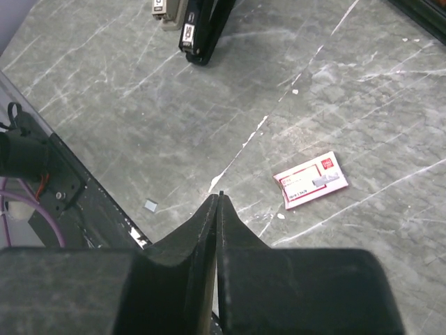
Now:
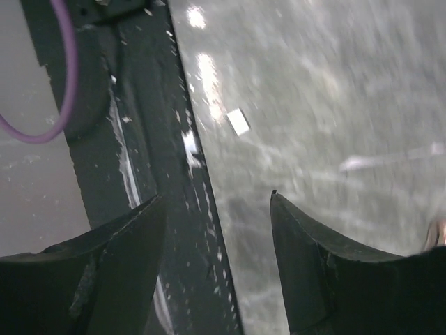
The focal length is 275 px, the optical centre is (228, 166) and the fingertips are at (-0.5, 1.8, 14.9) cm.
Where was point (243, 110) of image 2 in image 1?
[149, 198]
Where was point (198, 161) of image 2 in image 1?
[144, 241]
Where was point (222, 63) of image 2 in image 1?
[128, 184]
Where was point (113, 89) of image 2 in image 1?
[86, 235]
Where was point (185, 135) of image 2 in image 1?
[130, 232]
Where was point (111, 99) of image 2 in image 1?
[87, 240]
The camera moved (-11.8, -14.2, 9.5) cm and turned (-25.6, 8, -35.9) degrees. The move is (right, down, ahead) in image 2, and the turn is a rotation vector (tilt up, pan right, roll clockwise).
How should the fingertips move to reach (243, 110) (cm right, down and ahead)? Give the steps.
In image 1: (149, 198)
Lens distortion: small
With the camera's turn undone = (149, 198) rotated by (25.6, -8, 35.9) degrees = (135, 2)
Parallax in x = 135 - 243 = -108 px
Pixels from centre = 135 - 228 = -93 px
Depth = (focal length * move right - pixels from centre * move ahead) / parallax = (275 * (-11.8) - (-93) * 9.5) / (-108) = (-3245 - (-883.5)) / (-108) = -2361.5 / (-108) = 21.9 cm
Right of the camera = (x - centre x) * depth / focal length = (243 - 228) * 21.9 / 275 = 1.2 cm
Down from the camera = (y - centre y) * depth / focal length = (110 - 166) * 21.9 / 275 = -4.5 cm
Offset = (right, down, depth) - fingertips = (1.2, -4.5, 21.9) - (-0.5, 1.8, 14.9) = (1.7, -6.3, 7.0) cm
Between the fingers? no
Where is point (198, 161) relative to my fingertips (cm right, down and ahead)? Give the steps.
In image 1: (144, 241)
Lens distortion: small
With the camera's turn undone = (144, 241) rotated by (25.6, -8, 35.9) degrees = (108, 42)
Parallax in y = 42 - 161 = -119 px
Pixels from centre = 42 - 166 = -124 px
Depth = (focal length * move down - pixels from centre * move ahead) / parallax = (275 * (-14.2) - (-124) * 9.5) / (-119) = (-3905 - (-1178)) / (-119) = -2727 / (-119) = 22.9 cm
Right of the camera = (x - centre x) * depth / focal length = (198 - 228) * 22.9 / 275 = -2.5 cm
Down from the camera = (y - centre y) * depth / focal length = (161 - 166) * 22.9 / 275 = -0.4 cm
Offset = (right, down, depth) - fingertips = (-2.5, -0.4, 22.9) - (-0.5, 1.8, 14.9) = (-2.0, -2.2, 8.0) cm
Between the fingers? no
